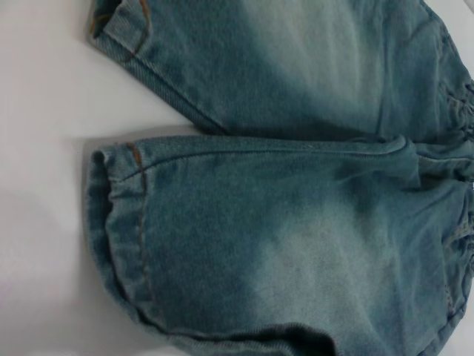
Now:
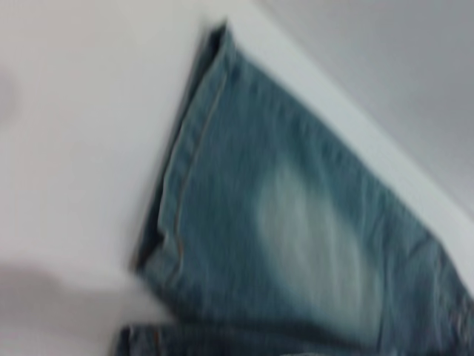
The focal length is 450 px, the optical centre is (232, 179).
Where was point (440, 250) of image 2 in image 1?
[442, 31]
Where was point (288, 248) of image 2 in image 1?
[279, 23]
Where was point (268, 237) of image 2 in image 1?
[254, 9]
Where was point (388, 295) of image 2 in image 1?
[388, 78]
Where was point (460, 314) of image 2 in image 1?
[459, 98]
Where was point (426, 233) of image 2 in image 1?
[429, 13]
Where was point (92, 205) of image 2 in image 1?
out of view
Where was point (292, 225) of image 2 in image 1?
out of view
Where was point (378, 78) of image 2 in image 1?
out of view
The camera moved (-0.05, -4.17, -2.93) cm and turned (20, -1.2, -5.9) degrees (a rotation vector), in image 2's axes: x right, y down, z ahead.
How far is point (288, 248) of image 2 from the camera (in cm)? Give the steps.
Match in image 1: (279, 23)
Lens distortion: small
Without the rotation = (279, 23) rotated by (-20, 1.2, 5.9) degrees = (293, 191)
Shift in y = 191 - 248 = -57 px
Pixels from centre = 191 - 179 = 12 px
Depth = (focal length · move down - pixels from centre · move ahead) / shift = (450 · (-4.17) - 12 · (-2.93)) / (-57) = (-1876.5 - (-35.16)) / (-57) = -1841.34 / (-57) = 32.3 cm
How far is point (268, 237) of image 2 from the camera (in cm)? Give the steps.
Match in image 1: (254, 9)
Lens distortion: small
Without the rotation = (254, 9) rotated by (-20, 1.2, 5.9) degrees = (270, 177)
Shift in y = 177 - 237 = -60 px
Pixels from centre = 177 - 179 = -2 px
Depth = (focal length · move down - pixels from centre · move ahead) / shift = (450 · (-4.17) - (-2) · (-2.93)) / (-60) = (-1876.5 - 5.86) / (-60) = -1882.36 / (-60) = 31.4 cm
